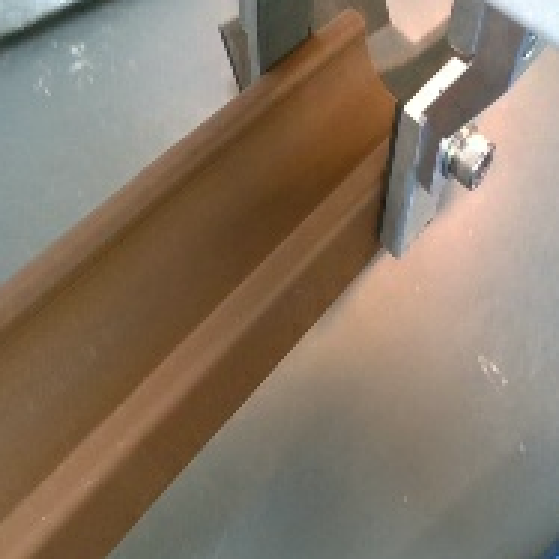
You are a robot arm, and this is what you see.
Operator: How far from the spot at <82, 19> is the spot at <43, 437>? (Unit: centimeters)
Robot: Roughly 29.9 cm in a straight line.
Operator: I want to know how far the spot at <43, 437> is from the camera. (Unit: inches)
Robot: That's 4.8 in.
